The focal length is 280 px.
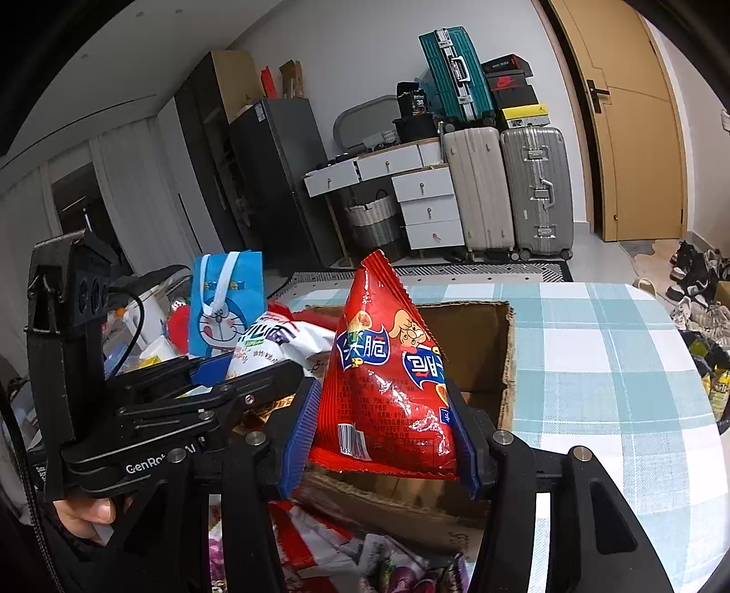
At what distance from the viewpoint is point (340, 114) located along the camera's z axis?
1882 millimetres

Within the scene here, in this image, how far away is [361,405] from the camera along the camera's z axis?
10.0 centimetres

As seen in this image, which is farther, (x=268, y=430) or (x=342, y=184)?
(x=342, y=184)

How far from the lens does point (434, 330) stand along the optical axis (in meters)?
0.243

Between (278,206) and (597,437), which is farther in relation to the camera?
(278,206)

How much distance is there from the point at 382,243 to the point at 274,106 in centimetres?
142.0

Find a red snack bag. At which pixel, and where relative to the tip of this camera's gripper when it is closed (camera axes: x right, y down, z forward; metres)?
(388, 378), offset (0.003, -0.014, -0.029)

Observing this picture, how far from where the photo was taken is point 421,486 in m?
0.197

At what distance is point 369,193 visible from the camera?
1.999 metres

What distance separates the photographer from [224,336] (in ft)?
2.021

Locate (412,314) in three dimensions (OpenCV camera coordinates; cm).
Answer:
(1.5, -0.1, 12.0)

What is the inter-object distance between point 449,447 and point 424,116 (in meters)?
1.805

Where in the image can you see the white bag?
(283,342)

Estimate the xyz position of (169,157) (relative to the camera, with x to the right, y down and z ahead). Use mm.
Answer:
(-2578, -1964, 2310)

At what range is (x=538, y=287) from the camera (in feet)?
1.335

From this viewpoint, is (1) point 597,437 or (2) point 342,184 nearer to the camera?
(1) point 597,437

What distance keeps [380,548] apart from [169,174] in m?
3.988

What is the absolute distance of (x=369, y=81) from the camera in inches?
63.77

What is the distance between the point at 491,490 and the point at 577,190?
226.0 centimetres
